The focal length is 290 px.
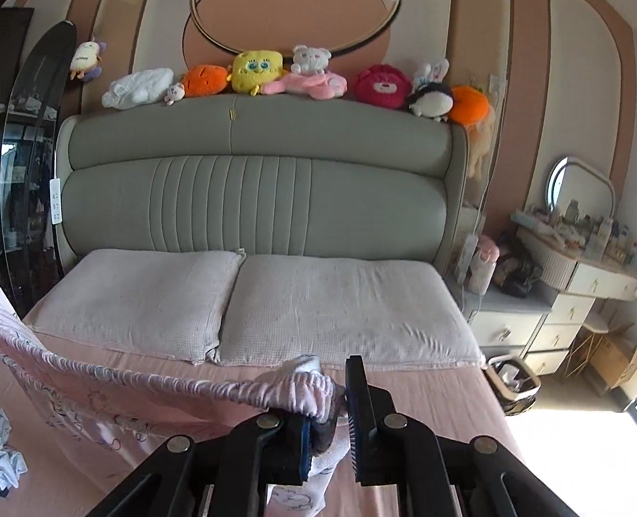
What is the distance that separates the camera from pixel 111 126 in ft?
2.603

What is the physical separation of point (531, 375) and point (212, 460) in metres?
1.233

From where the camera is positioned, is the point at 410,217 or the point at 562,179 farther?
the point at 562,179

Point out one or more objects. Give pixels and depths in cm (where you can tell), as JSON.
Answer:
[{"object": "garment", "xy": [122, 395]}, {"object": "grey padded headboard", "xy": [250, 196], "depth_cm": 87.1}, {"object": "dresser", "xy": [573, 290], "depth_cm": 85.9}, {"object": "bin", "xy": [511, 380], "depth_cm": 86.7}]

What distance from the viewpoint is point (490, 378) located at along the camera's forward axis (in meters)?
0.879

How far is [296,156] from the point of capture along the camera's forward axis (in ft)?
2.971

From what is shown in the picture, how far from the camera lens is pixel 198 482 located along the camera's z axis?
0.057m

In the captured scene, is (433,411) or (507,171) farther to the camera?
(507,171)

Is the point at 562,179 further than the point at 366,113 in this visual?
Yes

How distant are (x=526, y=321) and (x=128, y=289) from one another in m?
1.398

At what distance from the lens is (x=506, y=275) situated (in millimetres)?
956

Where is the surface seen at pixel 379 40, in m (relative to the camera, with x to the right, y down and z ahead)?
(0.207, -0.815, 0.842)

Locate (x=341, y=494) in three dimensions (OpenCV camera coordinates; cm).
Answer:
(3.3, 38.7, 36.5)

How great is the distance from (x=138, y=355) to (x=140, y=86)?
86.3 centimetres

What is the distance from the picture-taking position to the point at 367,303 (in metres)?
0.782

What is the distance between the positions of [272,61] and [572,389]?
2.092 metres

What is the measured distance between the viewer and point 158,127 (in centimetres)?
81.6

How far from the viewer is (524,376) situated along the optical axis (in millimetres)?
871
